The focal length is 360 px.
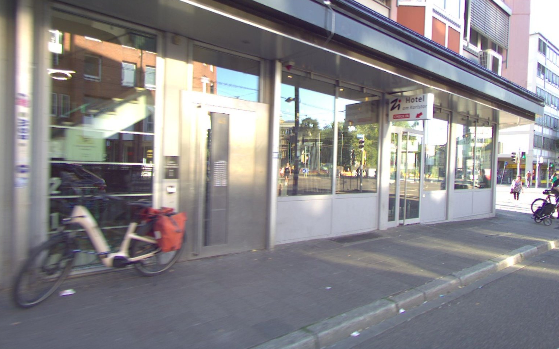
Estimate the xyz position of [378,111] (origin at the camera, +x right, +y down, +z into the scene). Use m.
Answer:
(2.22, -1.36, 8.09)

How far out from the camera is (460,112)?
10.4 meters

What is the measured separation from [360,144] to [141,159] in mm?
5110

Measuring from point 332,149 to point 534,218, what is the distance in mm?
8128

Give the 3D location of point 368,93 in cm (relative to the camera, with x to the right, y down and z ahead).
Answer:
(209, -184, 848)

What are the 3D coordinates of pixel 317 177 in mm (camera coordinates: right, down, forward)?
(950, 67, 9034)

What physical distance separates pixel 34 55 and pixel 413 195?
9.15m

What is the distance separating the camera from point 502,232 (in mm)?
8615

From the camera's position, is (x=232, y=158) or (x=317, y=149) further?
(x=317, y=149)

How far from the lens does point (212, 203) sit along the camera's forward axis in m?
5.22

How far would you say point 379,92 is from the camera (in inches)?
311

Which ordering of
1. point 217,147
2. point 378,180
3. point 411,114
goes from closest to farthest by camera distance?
1. point 217,147
2. point 411,114
3. point 378,180

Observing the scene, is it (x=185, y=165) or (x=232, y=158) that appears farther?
(x=232, y=158)

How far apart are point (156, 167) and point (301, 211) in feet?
9.16

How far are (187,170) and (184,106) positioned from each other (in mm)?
833

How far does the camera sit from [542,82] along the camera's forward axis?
4842 cm

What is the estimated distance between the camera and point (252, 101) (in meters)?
5.57

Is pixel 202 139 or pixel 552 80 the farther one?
pixel 552 80

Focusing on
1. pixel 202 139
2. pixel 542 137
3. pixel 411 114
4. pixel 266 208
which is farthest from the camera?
pixel 542 137

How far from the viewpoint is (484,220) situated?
10.5 m

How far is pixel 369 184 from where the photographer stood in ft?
26.8

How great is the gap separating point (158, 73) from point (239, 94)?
4.98 feet

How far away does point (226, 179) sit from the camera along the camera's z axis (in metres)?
5.34
